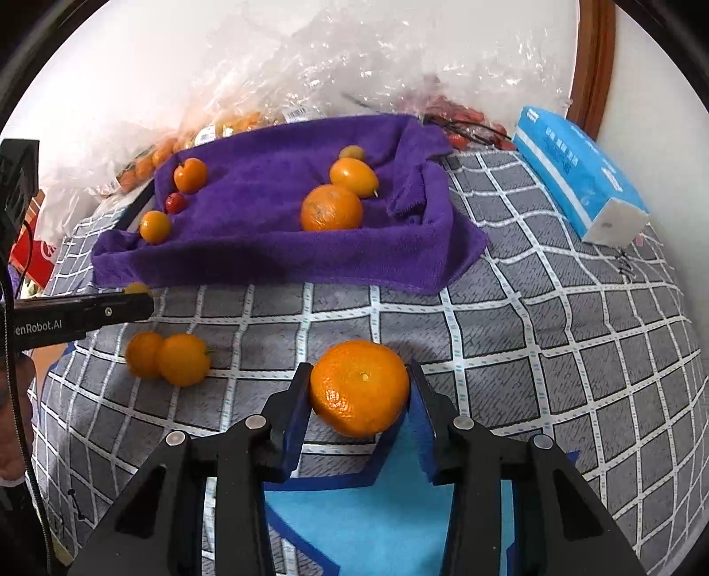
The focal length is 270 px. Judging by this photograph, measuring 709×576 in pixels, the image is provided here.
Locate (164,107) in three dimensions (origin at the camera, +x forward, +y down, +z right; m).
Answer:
(0.325, -0.381, -0.382)

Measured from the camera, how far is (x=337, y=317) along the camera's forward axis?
0.159 m

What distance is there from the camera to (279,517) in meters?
0.092

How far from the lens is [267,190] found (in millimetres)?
234

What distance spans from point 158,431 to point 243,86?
43.4 cm

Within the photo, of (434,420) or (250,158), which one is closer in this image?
(434,420)

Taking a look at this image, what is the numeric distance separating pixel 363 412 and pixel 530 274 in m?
0.141

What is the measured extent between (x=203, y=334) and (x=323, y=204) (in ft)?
0.383

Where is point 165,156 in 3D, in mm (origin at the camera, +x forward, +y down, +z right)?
(338, -257, -343)

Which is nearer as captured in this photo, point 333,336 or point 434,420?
point 434,420

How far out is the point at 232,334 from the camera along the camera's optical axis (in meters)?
0.159

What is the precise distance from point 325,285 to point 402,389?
0.091 m

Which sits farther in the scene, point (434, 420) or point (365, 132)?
point (365, 132)

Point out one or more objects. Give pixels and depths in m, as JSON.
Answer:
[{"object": "tangerine", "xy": [359, 388], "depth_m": 0.097}]

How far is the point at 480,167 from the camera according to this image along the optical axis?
23.3 cm

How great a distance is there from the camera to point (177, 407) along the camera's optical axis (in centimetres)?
13.2

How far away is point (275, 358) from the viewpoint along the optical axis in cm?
14.7

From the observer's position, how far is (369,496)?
0.100m
